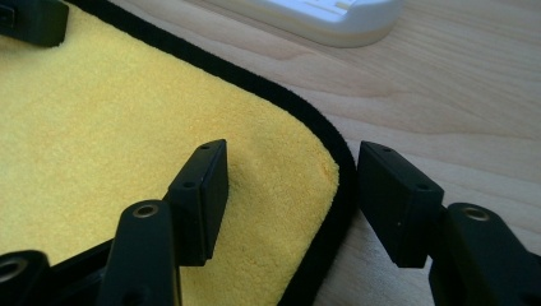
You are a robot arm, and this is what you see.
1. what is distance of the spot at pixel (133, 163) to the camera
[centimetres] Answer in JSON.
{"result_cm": 9.9}
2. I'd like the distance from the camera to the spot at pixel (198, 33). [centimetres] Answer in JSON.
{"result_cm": 15.7}
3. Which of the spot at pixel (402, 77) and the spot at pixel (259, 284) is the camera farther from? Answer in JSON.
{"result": "spot at pixel (402, 77)"}
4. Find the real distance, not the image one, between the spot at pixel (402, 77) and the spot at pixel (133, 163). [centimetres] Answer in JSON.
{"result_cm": 13.1}
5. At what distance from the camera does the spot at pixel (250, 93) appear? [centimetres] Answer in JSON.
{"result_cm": 13.3}
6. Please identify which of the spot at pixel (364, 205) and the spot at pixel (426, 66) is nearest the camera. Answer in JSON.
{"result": "spot at pixel (364, 205)"}
